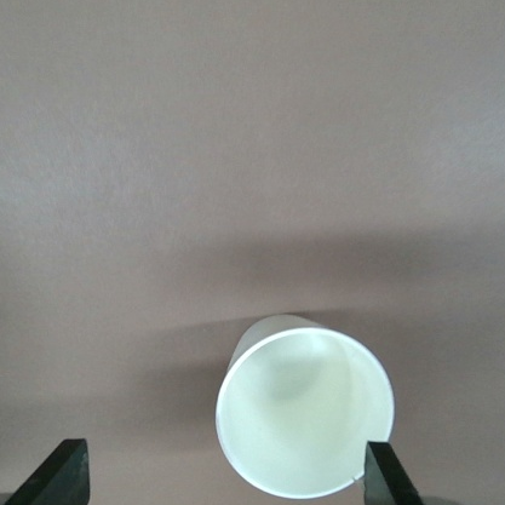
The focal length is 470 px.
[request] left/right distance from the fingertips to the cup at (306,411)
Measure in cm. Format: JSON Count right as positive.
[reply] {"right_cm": 4.0}
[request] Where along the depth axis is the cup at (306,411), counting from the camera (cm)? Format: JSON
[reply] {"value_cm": 26.9}
